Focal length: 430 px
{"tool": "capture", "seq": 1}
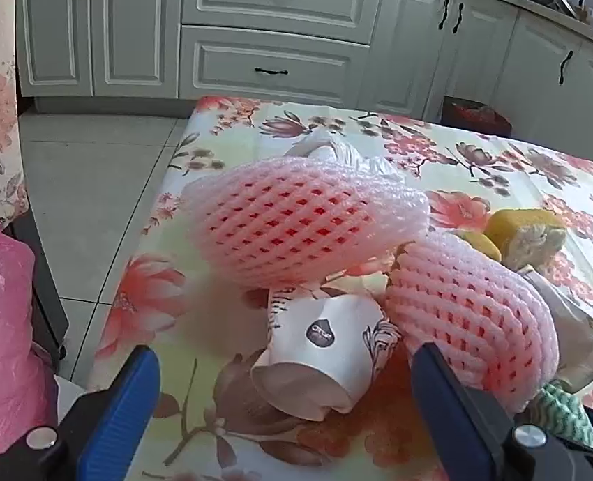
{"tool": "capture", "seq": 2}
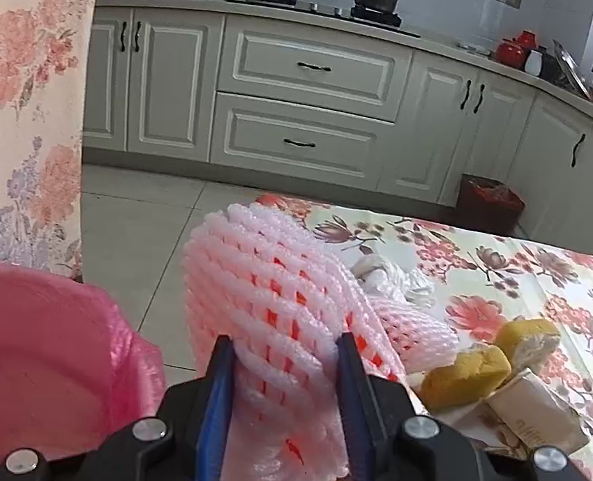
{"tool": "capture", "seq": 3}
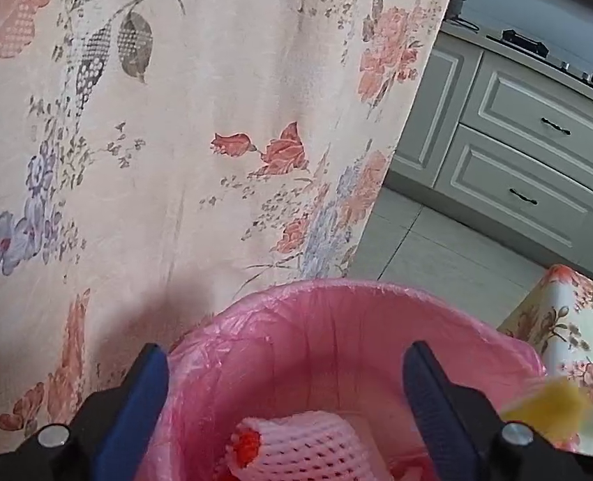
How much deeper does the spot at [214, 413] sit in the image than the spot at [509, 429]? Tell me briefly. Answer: By about 17.8 cm.
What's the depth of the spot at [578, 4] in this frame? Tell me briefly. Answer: Roughly 147.0 cm from the viewpoint.
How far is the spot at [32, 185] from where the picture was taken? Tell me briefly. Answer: Roughly 11.1 cm from the viewpoint.
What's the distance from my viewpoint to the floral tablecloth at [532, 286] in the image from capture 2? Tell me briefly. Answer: Estimated at 49.1 cm.
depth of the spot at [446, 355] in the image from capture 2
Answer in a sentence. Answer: I'd say 27.1 cm.
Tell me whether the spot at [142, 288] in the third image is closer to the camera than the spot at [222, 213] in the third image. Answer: yes
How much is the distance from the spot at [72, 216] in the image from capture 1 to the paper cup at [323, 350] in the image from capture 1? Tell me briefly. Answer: Close to 122.7 cm.
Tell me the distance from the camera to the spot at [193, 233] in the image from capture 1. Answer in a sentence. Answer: Its depth is about 20.9 cm.
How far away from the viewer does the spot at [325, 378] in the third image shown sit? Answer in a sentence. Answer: It's 32.8 cm away.
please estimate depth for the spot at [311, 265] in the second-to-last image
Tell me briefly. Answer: About 12.1 cm from the camera.
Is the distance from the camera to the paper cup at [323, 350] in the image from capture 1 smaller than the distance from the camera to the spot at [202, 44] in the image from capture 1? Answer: yes
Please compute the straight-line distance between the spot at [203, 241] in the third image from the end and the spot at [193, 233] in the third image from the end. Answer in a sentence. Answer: My estimate is 0.7 cm.
